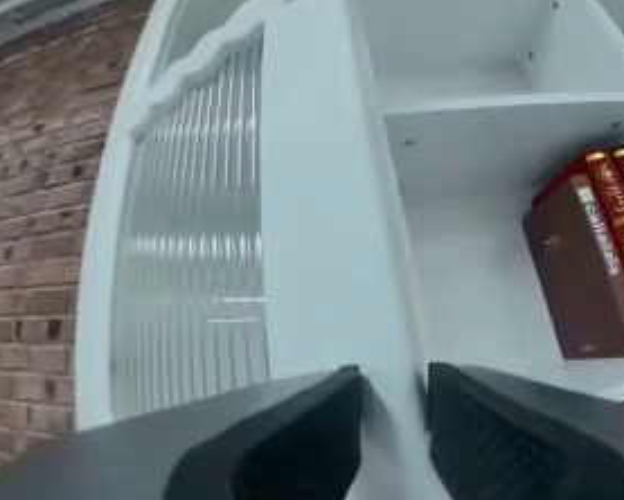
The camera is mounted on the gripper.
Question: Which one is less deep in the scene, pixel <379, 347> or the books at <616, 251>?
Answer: Pixel <379, 347>

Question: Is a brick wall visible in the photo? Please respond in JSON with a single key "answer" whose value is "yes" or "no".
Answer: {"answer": "yes"}

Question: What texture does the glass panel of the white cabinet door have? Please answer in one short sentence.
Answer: The glass panel has a ribbed texture with parallel vertical ridges.

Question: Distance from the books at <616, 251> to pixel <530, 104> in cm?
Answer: 21.5 cm

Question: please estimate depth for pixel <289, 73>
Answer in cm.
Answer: 14.1 cm

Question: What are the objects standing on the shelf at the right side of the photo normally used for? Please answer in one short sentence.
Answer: They are books, which are normally used for reading.

